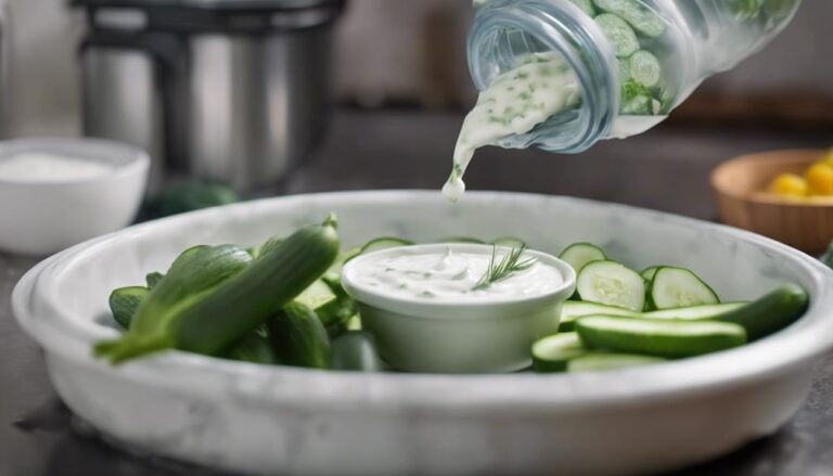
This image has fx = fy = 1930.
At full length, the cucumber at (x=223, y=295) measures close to 12 cm.
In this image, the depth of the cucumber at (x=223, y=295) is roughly 87 cm.
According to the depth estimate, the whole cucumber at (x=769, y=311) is 90 cm from the camera.
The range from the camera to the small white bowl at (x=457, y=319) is 90 cm.
